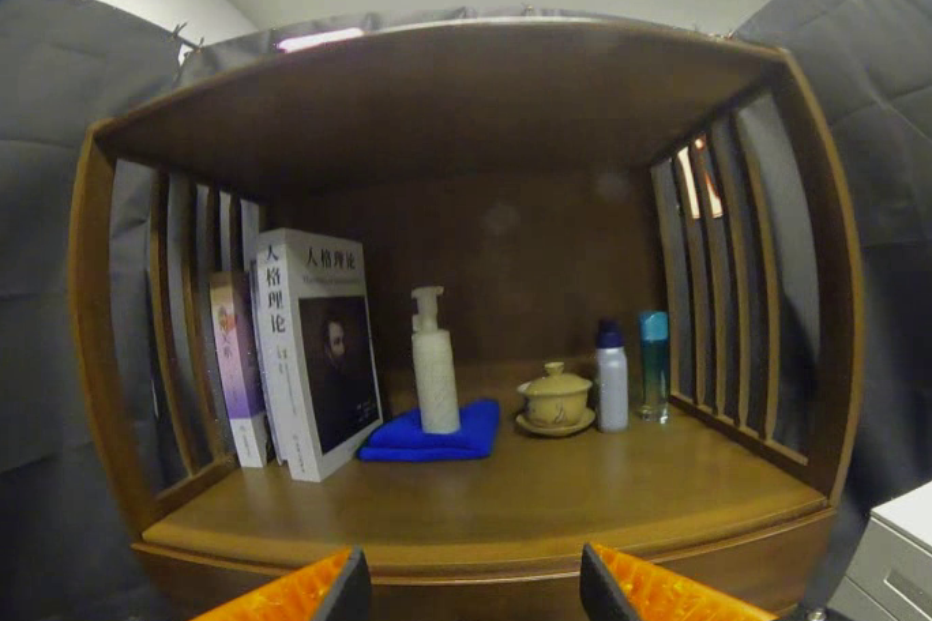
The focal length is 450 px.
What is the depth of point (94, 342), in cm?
24.5
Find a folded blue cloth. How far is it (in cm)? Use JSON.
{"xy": [425, 447], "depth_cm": 43.8}
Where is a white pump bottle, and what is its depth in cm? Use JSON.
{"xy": [435, 367], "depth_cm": 48.2}
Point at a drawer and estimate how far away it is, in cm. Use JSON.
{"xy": [477, 613], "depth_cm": 23.8}
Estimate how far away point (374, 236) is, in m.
0.57
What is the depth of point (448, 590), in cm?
23.6
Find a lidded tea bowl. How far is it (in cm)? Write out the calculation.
Pixel: (553, 398)
Endpoints: (522, 399), (589, 399)
Size in the image = 589 - 522 = 67 px
True size ≈ 7.2 cm
Distance from the camera = focal length × true size / size in the image = 450 × 7.2 / 67 = 48.4 cm
